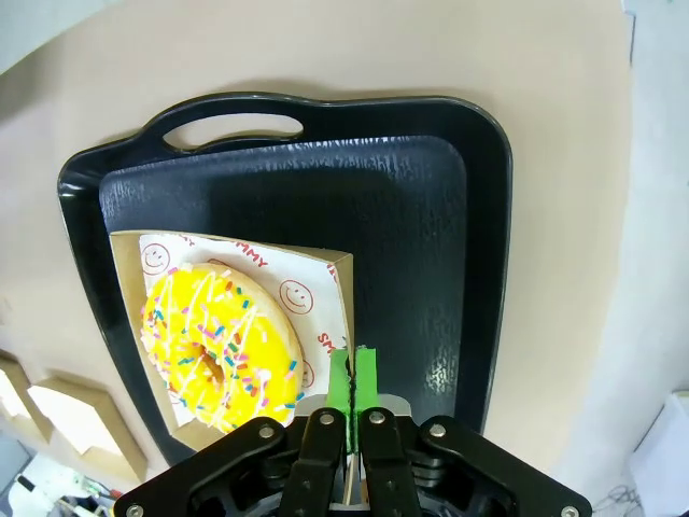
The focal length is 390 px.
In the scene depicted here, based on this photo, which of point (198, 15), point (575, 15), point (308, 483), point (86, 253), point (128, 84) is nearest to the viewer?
point (308, 483)

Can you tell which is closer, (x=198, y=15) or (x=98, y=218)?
(x=198, y=15)

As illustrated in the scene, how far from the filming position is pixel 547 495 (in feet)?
0.22

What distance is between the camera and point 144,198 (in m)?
0.23

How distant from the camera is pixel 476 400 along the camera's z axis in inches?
9.08

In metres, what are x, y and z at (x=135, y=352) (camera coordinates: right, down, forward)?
(-0.178, 0.071, 0.286)

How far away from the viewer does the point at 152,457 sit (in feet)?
1.26

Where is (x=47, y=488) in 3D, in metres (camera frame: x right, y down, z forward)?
(-0.714, 0.523, 0.613)

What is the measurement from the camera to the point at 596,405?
1.21 metres

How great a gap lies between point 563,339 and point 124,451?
451mm

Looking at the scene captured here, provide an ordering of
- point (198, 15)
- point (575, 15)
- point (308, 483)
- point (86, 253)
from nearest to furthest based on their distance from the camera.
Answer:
point (308, 483) → point (575, 15) → point (198, 15) → point (86, 253)

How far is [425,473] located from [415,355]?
15.5 cm

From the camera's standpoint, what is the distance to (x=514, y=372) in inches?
9.56

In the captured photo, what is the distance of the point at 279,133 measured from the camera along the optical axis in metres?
0.20

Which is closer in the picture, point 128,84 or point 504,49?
point 504,49

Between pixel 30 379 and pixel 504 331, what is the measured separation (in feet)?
1.86

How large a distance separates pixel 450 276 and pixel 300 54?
14.7cm

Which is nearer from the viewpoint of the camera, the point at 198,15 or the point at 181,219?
the point at 198,15

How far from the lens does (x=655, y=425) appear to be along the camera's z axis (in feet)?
3.85

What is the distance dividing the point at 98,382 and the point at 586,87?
0.48 m

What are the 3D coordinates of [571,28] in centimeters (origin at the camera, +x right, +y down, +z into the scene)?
(11.4, -12.3, 15.1)

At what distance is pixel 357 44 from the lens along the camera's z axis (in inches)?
6.97

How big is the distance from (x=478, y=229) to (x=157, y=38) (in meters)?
0.22
